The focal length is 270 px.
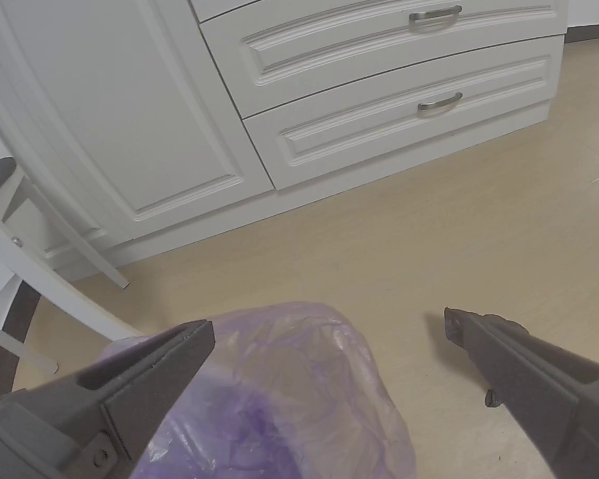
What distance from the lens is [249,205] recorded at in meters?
0.641

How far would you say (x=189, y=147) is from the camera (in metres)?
0.495

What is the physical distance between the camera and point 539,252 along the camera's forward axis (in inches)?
14.94

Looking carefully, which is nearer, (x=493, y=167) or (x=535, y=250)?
(x=535, y=250)

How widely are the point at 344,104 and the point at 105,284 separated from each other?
2.666ft

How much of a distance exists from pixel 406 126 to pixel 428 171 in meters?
0.140

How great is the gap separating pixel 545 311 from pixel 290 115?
554 mm

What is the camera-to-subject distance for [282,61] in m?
0.391

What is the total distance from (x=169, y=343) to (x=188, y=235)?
66.2 cm

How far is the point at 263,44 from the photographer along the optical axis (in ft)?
1.205

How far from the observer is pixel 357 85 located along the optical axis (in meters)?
0.434

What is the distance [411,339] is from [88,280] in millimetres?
915

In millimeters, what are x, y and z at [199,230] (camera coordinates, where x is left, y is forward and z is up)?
(255, 683, 18)

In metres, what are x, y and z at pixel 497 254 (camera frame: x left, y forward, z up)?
(-0.350, 0.414, -0.040)

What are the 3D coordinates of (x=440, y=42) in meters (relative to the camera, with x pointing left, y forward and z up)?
(-0.259, 0.374, 0.358)

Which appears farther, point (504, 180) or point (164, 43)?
point (504, 180)

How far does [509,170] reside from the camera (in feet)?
1.642

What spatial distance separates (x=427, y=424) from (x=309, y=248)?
384 mm

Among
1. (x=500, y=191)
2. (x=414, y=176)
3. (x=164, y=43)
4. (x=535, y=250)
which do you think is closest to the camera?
(x=164, y=43)

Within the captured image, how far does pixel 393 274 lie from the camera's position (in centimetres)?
47.6

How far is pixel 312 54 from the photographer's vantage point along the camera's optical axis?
38.7 centimetres

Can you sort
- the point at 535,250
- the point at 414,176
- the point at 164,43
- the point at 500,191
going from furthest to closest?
the point at 414,176 > the point at 500,191 > the point at 535,250 > the point at 164,43

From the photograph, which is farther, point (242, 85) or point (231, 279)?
point (231, 279)
